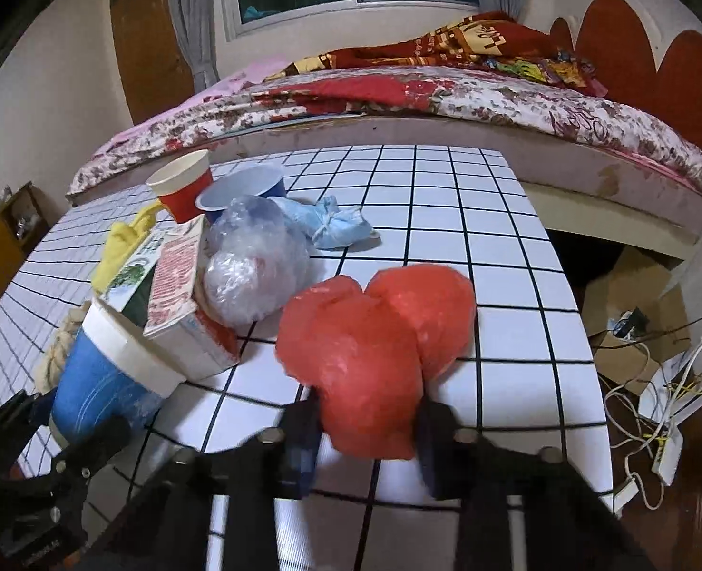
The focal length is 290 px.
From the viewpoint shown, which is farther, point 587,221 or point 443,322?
point 587,221

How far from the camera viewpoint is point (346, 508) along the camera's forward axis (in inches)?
3.90

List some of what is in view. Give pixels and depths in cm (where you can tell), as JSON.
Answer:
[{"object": "clear bag", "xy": [257, 267]}, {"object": "checked bench", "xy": [504, 272], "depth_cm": 18.2}, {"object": "red bag", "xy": [375, 352], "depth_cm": 9.1}]

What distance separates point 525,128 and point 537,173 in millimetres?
89

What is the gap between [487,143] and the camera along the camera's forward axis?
39.7 cm

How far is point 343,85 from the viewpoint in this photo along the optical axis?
1.372 feet

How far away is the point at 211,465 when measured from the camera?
63 millimetres

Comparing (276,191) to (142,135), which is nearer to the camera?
(276,191)

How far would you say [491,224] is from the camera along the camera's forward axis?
0.223m

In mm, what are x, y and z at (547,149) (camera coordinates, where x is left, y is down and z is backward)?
(-324, -237, -371)

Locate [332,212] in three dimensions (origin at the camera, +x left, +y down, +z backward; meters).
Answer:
(0.014, -0.055, -0.217)

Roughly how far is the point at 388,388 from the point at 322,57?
135.2cm

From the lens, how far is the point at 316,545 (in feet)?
0.285

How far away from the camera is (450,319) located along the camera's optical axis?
0.119m

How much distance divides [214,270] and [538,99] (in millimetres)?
548

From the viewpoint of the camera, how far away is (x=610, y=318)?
1.792 feet

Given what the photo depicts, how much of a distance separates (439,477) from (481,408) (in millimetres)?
74

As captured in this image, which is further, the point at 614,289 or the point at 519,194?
the point at 614,289
